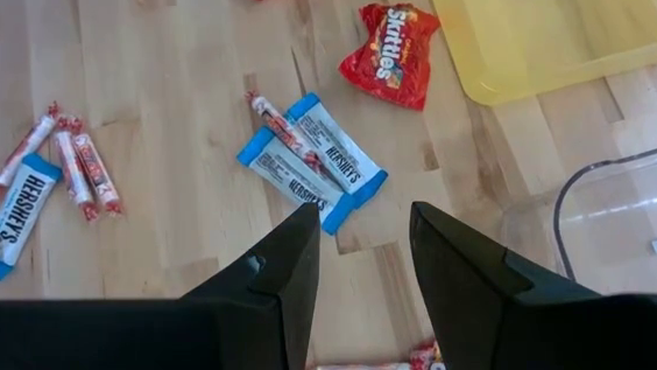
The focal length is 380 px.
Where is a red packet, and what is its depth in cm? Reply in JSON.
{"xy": [384, 68], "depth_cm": 28.6}
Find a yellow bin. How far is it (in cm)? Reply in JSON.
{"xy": [558, 23], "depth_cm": 30.1}
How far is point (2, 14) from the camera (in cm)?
33.1
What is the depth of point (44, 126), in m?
0.297
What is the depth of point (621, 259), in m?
0.261
